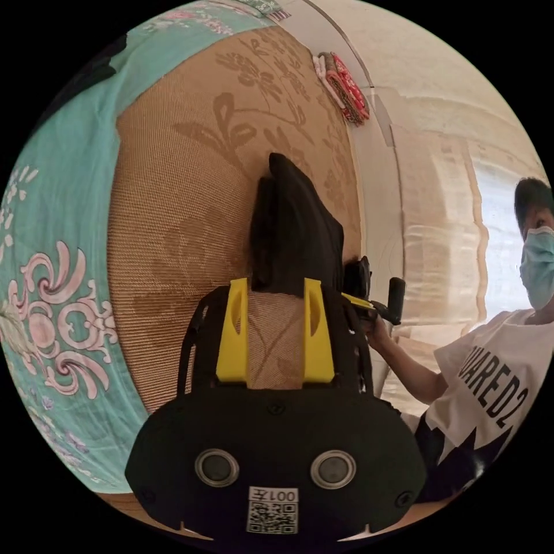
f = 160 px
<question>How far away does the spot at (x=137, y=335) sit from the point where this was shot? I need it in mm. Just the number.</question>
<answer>109</answer>
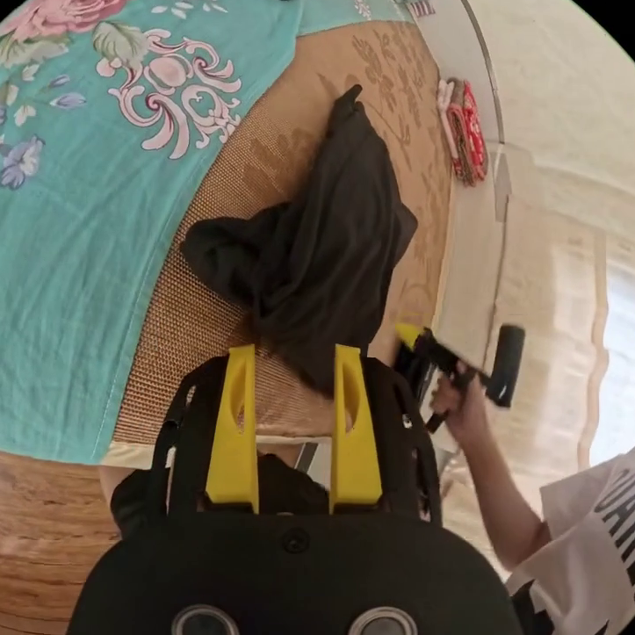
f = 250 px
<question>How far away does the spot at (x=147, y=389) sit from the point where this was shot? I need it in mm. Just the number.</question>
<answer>134</answer>
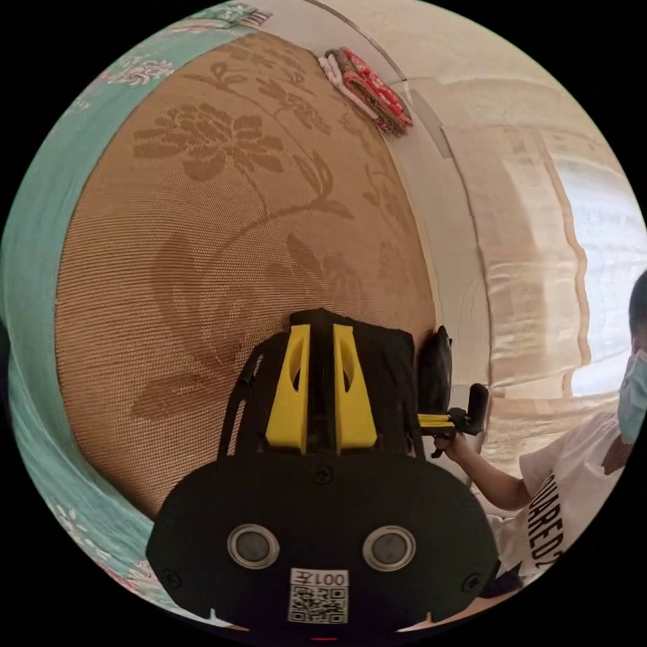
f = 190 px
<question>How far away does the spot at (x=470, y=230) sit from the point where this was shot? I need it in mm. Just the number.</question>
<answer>680</answer>
